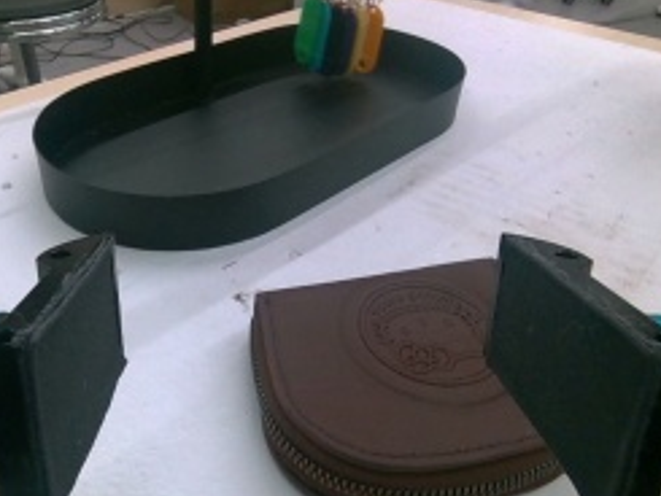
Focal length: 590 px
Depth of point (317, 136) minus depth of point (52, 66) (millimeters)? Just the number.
-1675
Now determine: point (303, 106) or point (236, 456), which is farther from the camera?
point (303, 106)
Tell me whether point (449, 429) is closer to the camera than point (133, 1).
yes
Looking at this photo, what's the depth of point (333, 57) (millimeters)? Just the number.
413
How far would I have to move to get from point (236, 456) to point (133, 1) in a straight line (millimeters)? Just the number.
2816
